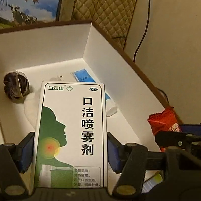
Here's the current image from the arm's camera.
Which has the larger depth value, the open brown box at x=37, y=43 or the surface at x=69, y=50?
The surface at x=69, y=50
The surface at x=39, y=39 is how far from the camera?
37.7 centimeters
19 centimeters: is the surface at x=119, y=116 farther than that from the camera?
Yes
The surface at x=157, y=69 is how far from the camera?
83.2 centimeters
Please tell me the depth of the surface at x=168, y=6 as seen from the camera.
66.7 centimeters
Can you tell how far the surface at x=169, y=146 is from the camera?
20.9 centimeters
